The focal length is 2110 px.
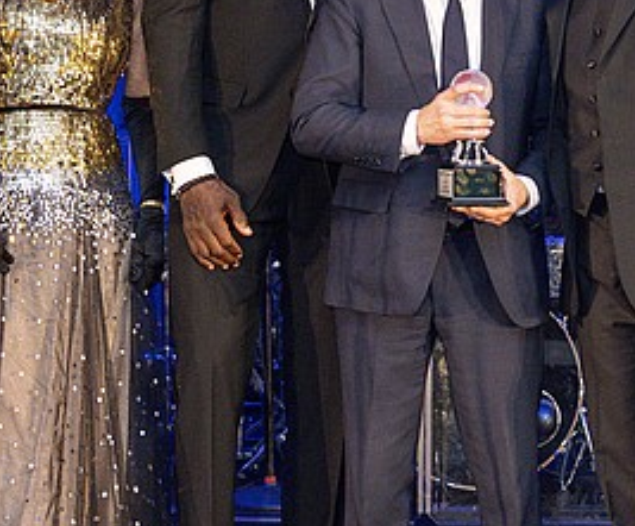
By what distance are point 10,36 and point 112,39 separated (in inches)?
7.8

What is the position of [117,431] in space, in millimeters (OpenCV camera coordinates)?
(-378, 319, 4007)

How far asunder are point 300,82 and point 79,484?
34.1 inches

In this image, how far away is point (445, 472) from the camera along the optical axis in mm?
5857

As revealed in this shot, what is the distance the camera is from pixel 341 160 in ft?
12.0

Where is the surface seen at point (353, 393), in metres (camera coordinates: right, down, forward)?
(0.06, 0.23, 3.81)

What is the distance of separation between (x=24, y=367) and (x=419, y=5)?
1.00 meters

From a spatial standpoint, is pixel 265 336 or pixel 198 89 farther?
pixel 265 336

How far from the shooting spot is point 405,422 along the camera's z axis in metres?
3.80

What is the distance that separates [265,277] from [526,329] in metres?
0.56

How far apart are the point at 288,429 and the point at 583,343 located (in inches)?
24.7

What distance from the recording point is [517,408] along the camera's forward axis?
3782mm

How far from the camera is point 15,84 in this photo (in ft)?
13.0

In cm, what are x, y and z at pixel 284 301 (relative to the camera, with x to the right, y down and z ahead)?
(-6, 7, 405)

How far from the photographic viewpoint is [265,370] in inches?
234

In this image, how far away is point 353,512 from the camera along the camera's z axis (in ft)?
12.5

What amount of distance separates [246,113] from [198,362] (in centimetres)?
48

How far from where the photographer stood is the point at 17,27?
3.94 metres

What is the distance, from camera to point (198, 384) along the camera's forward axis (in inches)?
156

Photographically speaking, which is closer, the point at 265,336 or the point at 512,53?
the point at 512,53

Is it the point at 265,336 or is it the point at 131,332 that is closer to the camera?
the point at 131,332
